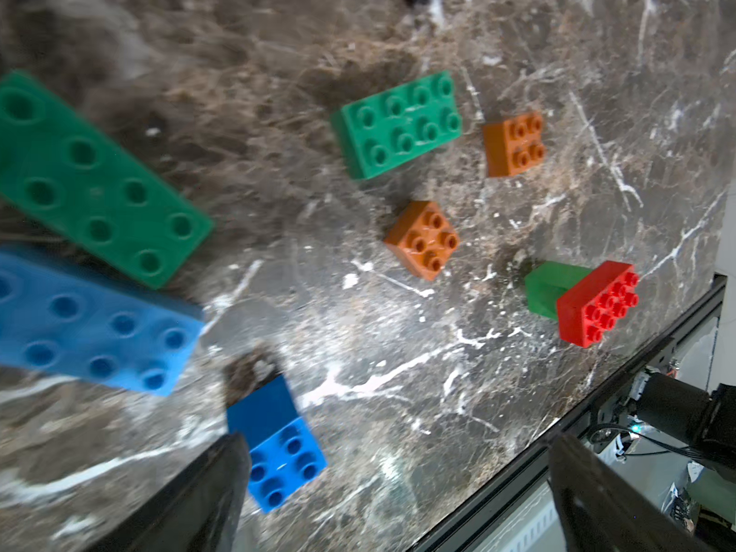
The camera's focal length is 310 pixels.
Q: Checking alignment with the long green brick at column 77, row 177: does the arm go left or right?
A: Confirmed: left.
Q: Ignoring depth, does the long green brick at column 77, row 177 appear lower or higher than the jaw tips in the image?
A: In the image, the long green brick at column 77, row 177 appears higher than the jaw tips.
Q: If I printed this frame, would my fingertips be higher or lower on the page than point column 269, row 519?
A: In the frame, the fingertips appear higher than point column 269, row 519.
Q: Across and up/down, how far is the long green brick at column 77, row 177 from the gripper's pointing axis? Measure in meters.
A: The gripper should go 0.102 m left and 0.070 m up.
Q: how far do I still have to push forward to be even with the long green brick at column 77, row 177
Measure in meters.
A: 0.039 m or so.
